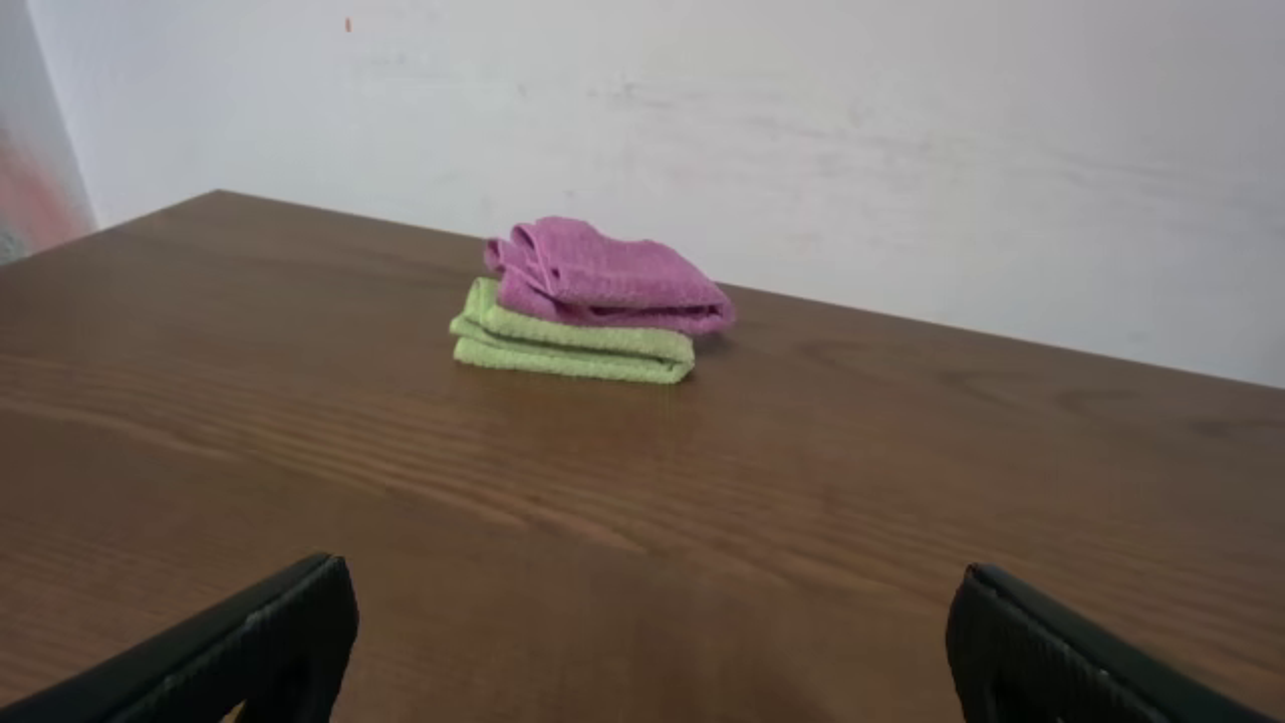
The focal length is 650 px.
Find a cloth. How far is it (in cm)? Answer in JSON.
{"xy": [519, 342], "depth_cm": 43.8}
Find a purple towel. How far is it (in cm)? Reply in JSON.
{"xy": [587, 280], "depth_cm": 42.0}
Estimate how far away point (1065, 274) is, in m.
0.593
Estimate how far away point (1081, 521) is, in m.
0.387
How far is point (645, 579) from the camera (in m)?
0.310
